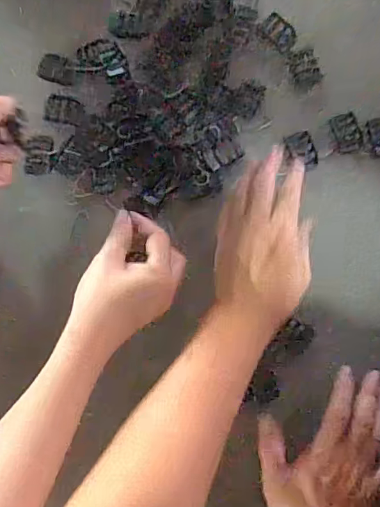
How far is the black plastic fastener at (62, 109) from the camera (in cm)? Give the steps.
Endpoints: (44, 106), (85, 114)
Real span ≈ 4.2 cm
Span in the image = √((85 - 44)² + (114 - 106)²) = 42 px
Focal length ≈ 490 px
Distance = focal length · real span / span in the image = 490 · 4.2 / 42 = 49.0 cm
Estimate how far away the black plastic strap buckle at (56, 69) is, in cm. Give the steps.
Endpoints: (38, 64), (76, 75)
Real span ≈ 3.9 cm
Span in the image = √((76 - 38)² + (75 - 64)²) = 40 px
Distance = focal length · real span / span in the image = 490 · 3.9 / 40 = 47.8 cm
